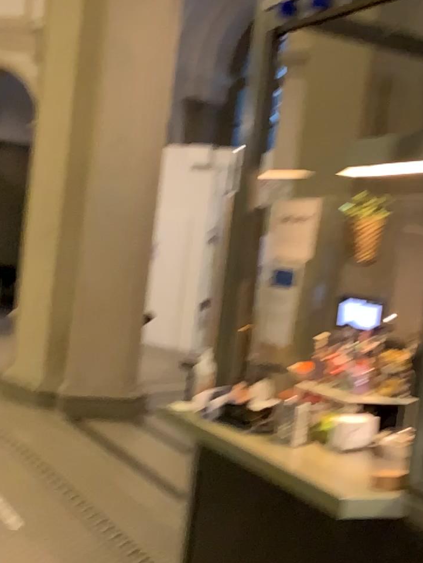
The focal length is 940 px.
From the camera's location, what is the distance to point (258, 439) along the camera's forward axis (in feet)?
9.80

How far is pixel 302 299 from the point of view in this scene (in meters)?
4.43

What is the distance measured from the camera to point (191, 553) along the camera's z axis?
3.56m

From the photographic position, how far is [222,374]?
3.67 m

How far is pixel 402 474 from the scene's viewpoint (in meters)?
2.65

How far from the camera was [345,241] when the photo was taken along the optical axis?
4.37m

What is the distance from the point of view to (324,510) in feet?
8.14

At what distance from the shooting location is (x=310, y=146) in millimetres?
4540

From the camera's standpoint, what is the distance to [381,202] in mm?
4294
